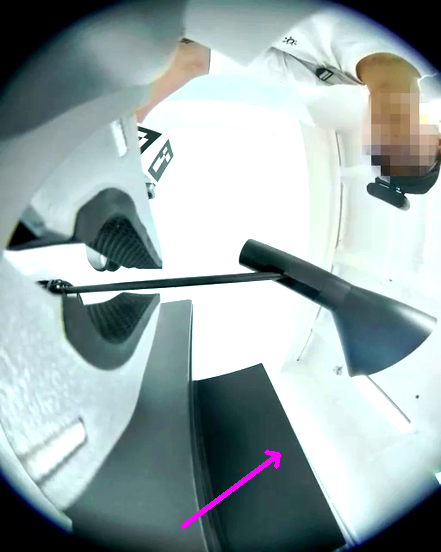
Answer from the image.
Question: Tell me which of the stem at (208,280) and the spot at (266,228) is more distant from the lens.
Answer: The spot at (266,228).

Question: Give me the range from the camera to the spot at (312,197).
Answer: 1.58 metres.

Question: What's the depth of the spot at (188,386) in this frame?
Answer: 0.21 metres.

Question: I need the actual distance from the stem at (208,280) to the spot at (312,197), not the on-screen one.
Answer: 2.34 metres.

